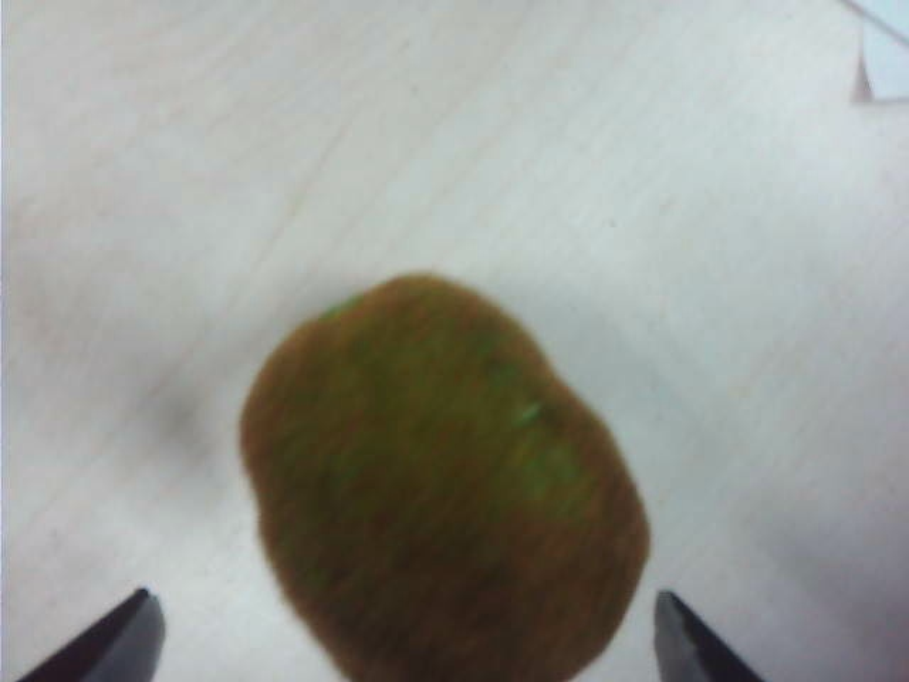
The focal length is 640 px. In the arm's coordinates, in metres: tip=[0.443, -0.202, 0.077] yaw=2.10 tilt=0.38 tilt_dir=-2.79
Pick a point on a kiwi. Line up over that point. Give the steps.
Kiwi: pixel (442, 476)
Where the gripper would land: (405, 573)
Gap right in the image ≈ 0.006 m
Gap up in the image ≈ 0.015 m
Image right, in the arm's axes = (cos(yaw), sin(yaw)) = (cos(2.10), sin(2.10)) = (-0.505, 0.863)
Image up, in the arm's axes = (-sin(yaw), cos(yaw)) = (-0.863, -0.505)
Move = gap right · image right + gap up · image up = 0.006 · (-0.505, 0.863) + 0.015 · (-0.863, -0.505) = (-0.016, -0.002) m
Goal = tip + move = (0.443, -0.202) + (-0.016, -0.002) = (0.427, -0.204) m
Length of the move = √((-0.016)² + (-0.002)²) = 0.016 m
Lined up before the move (within 0.02 m)? 0.016 < 0.02, so yes
